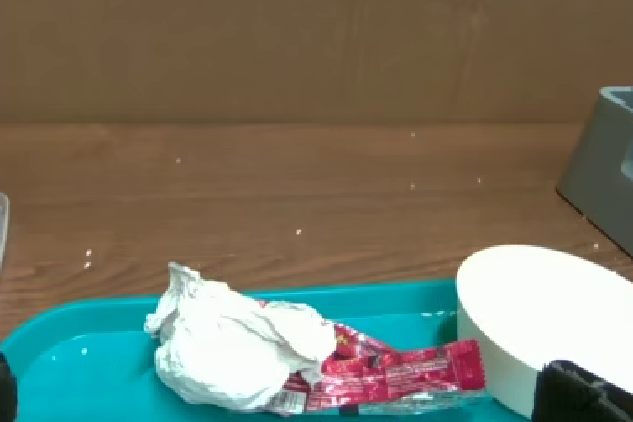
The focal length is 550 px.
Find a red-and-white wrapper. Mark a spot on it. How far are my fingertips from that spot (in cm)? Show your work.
Where the fingertips would meet: pixel (271, 382), depth ≈ 9.5 cm
Red-and-white wrapper: pixel (381, 380), depth ≈ 28.0 cm
Ahead = object depth - fingertip depth = 28.0 - 9.5 = 18.5 cm
Right of the fingertips ≈ 5.5 cm
Down from the fingertips ≈ 6.5 cm
Distance = √(ahead² + right² + down²) = √(18.5² + 5.5² + 6.5²) = 20.4 cm
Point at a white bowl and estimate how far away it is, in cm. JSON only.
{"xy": [549, 310], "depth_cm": 31.3}
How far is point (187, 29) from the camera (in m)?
0.563
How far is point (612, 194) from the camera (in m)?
0.464
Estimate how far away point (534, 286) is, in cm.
32.3
